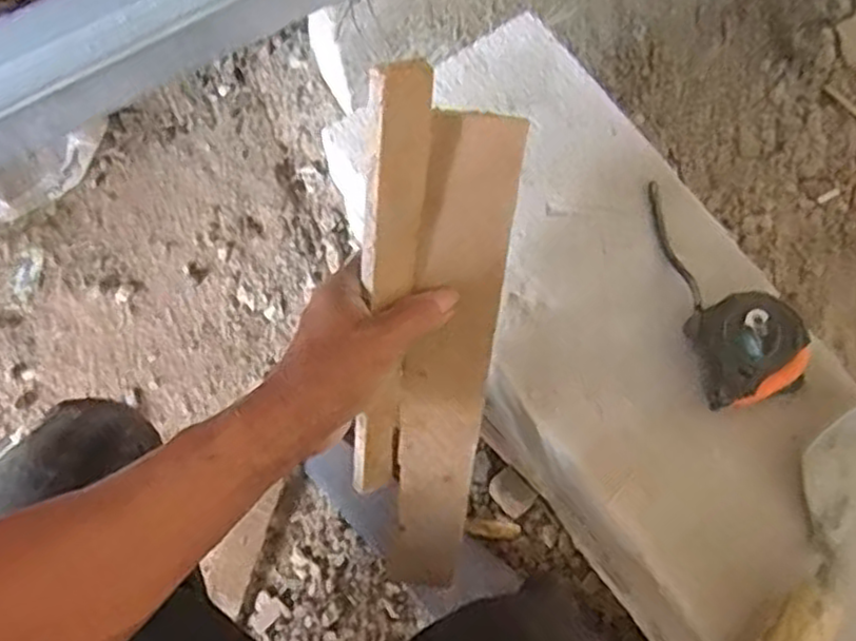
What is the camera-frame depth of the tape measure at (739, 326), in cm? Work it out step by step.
Opposite edges: (654, 180), (730, 406)
True span across the view ≈ 16.0 cm
Span in pixels = √((730 − 654)² + (406 − 180)²) = 238 px
Focal length ≈ 760 px
Depth = focal length × true span / span in pixels = 760 × 16.0 / 238 = 51.1 cm
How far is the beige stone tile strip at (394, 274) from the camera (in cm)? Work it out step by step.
Opposite edges: (403, 61), (380, 486)
True span across the view ≈ 23.7 cm
Span in pixels = √((403 − 380)² + (486 − 61)²) = 426 px
Depth = focal length × true span / span in pixels = 760 × 23.7 / 426 = 42.3 cm
